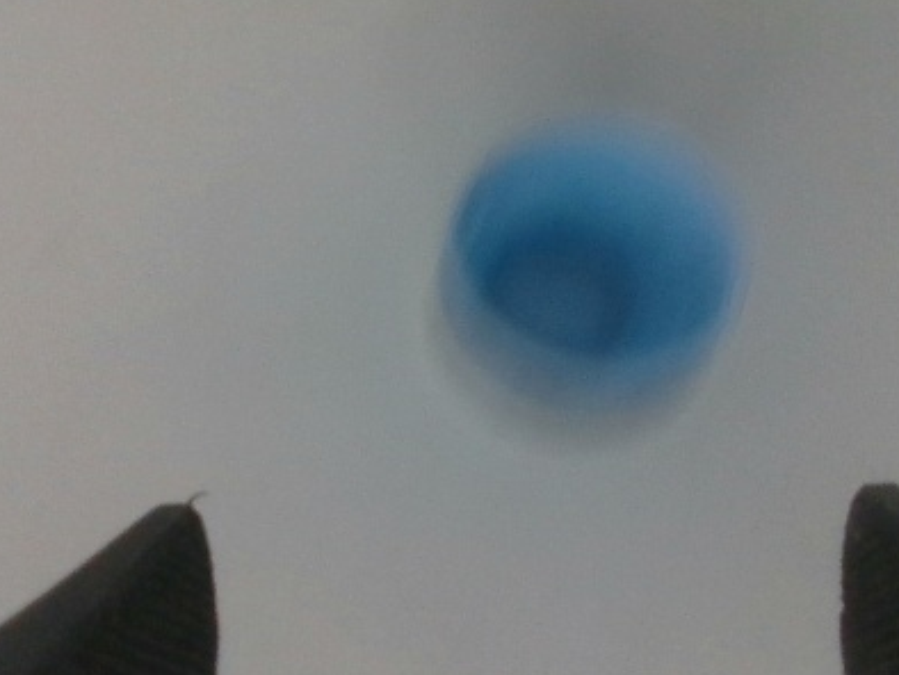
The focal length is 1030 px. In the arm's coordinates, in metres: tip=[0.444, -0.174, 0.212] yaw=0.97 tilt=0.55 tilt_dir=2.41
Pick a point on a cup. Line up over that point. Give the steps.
Cup: pixel (592, 281)
Going straight down, the gripper lands at: (470, 510)
Gap right in the picture: about 0.041 m
Gap up in the picture: about 0.069 m
Picture right, in the arm's axes = (cos(yaw), sin(yaw)) = (cos(0.97), sin(0.97)) = (0.565, 0.825)
Picture up, in the arm's axes = (-sin(yaw), cos(yaw)) = (-0.825, 0.565)
Move = gap right * picture right + gap up * picture up = 0.041 * (0.565, 0.825) + 0.069 * (-0.825, 0.565) = (-0.034, 0.073) m
New position = tip + move = (0.444, -0.174) + (-0.034, 0.073) = (0.410, -0.101) m
Length of the move = sqrt((-0.034)^2 + 0.073^2) = 0.081 m
Lined up before the move (within 0.02 m)? 0.081 >= 0.02, so no
